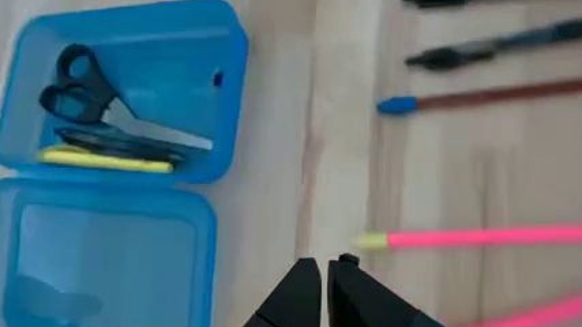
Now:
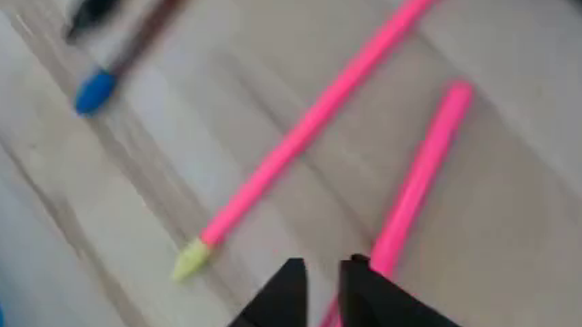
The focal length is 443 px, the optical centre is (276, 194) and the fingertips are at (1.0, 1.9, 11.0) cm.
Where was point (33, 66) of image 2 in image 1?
[368, 57]
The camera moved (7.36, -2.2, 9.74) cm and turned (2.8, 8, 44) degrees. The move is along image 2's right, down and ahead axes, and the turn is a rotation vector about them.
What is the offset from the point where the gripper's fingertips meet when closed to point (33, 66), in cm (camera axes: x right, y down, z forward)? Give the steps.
Same point in image 1: (368, 57)
Lens distortion: small
Corrected for the turn = (368, 57) rotated by (-2.8, -8, -44) degrees = (200, 76)
Shift in x = 200 - 33 = 167 px
Pixels from centre = 200 - 276 = -76 px
Depth = (focal length · move right - pixels from centre · move ahead) / shift = (443 · 7.36 - (-76) · 9.74) / 167 = (3260.48 - (-740.24)) / 167 = 4000.72 / 167 = 24.0 cm
Right of the camera ≈ -13.3 cm
Down from the camera ≈ -7.0 cm
Offset = (right, down, depth) - fingertips = (-13.3, -7.0, 24.0) - (1.0, 1.9, 11.0) = (-14.3, -8.9, 13.0) cm
Would closing now pinch that exact spot? no
